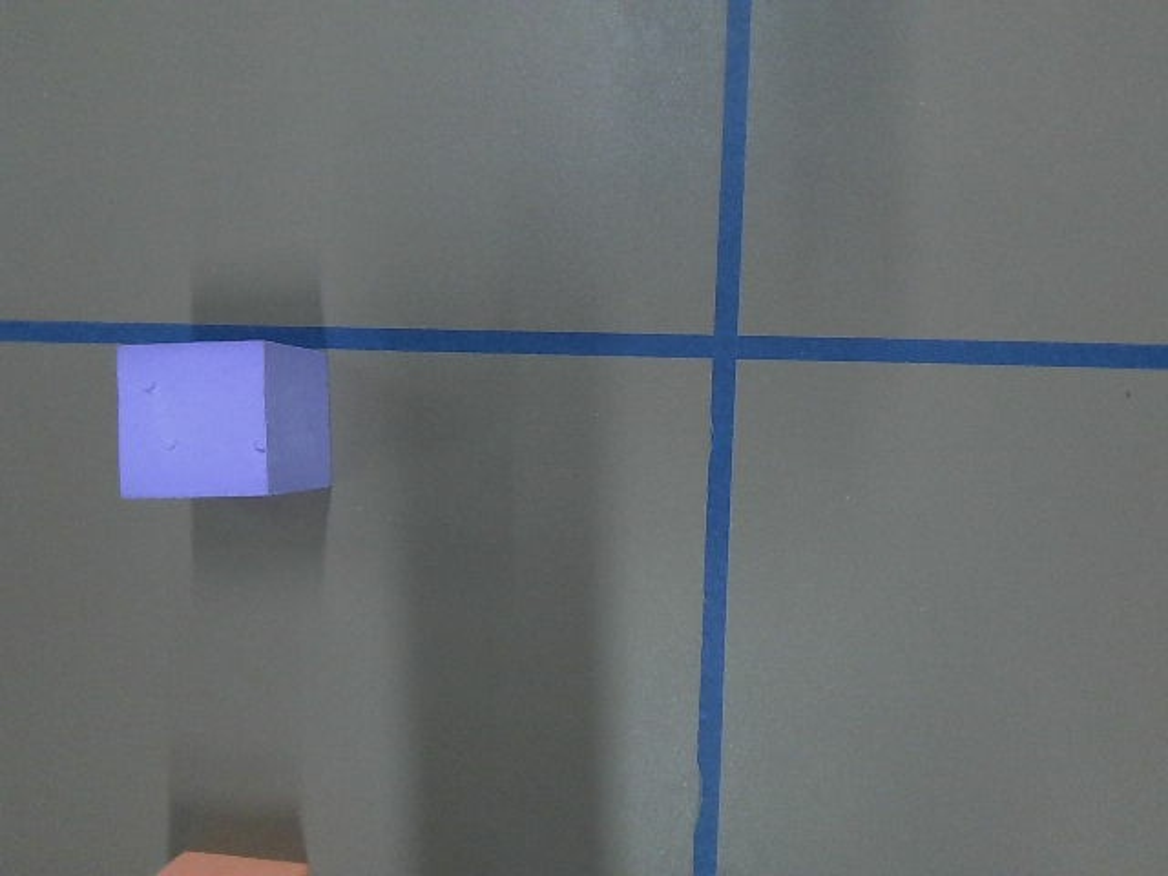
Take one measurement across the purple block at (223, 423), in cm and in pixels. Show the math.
True span: about 5.9 cm
Edge pixels: (221, 341), (225, 495)
Apparent span = sqrt((225 - 221)^2 + (495 - 341)^2) = 154 px
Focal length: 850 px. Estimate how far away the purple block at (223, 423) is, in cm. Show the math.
Distance from the camera = focal length * true span / apparent span = 850 * 5.9 / 154 = 32.6 cm
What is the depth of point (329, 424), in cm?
38.2
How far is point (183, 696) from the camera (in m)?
0.39
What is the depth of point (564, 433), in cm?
37.1
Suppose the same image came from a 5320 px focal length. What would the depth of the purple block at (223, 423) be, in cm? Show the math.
Distance from the camera = focal length * true span / apparent span = 5320 * 5.9 / 154 = 203.8 cm
